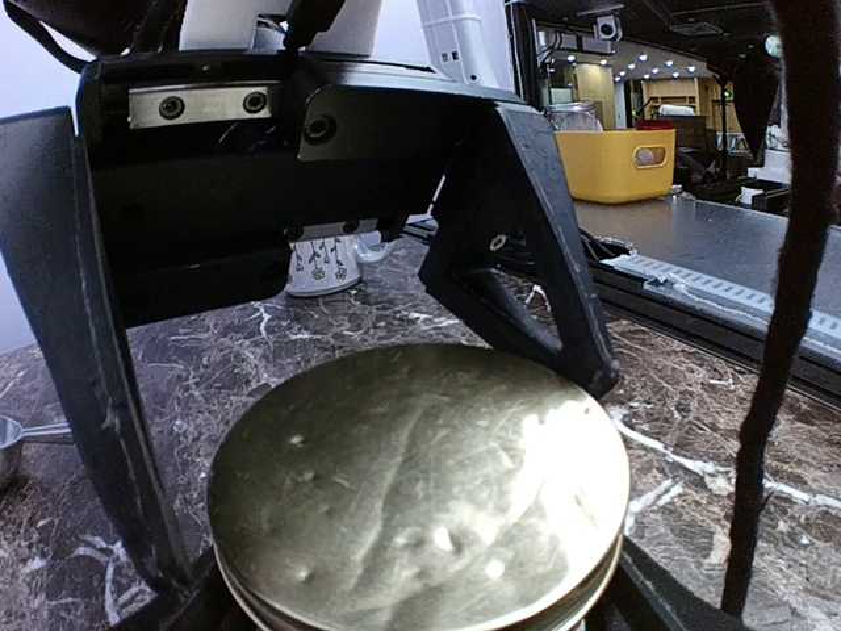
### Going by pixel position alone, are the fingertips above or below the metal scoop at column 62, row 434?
below

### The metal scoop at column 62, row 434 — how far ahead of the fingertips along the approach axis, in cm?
9.4

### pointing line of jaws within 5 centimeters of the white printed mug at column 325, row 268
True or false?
false

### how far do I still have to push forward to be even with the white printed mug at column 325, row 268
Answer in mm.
328

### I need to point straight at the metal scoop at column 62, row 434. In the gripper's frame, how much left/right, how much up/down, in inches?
left by 8.1, down by 2.3

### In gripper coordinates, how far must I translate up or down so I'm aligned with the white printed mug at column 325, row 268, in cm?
down by 3.8

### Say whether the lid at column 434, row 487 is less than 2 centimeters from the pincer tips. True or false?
false

